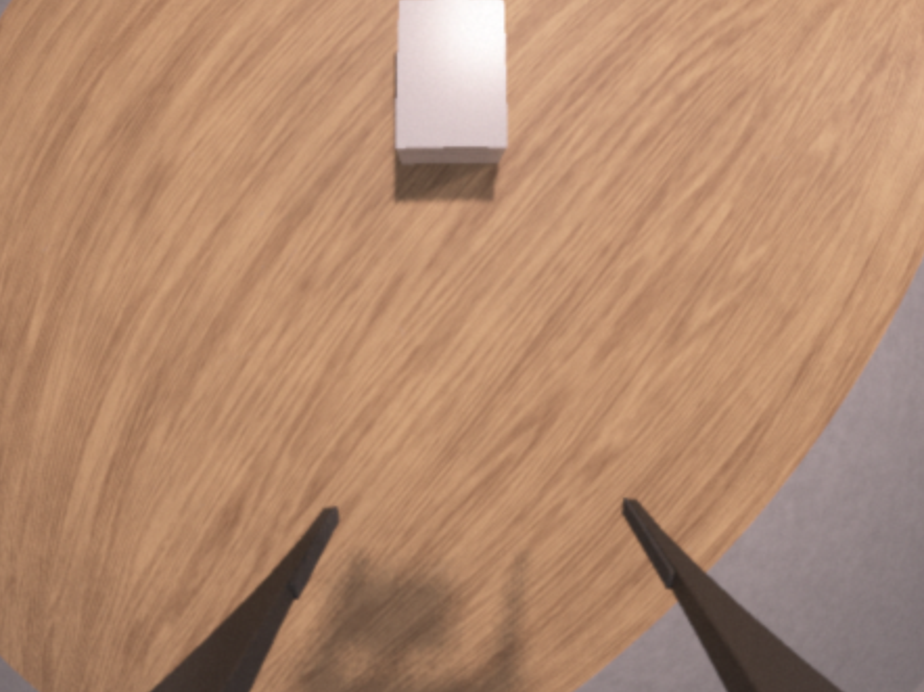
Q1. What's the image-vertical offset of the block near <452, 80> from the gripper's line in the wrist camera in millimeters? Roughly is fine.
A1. up 151

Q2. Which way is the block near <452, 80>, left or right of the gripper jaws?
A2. left

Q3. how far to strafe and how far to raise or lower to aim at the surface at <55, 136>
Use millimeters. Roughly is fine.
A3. left 258 / up 172

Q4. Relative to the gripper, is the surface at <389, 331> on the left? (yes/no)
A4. yes

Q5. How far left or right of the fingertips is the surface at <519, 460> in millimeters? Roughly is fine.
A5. right 22

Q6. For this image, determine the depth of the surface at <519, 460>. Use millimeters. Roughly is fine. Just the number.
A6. 243

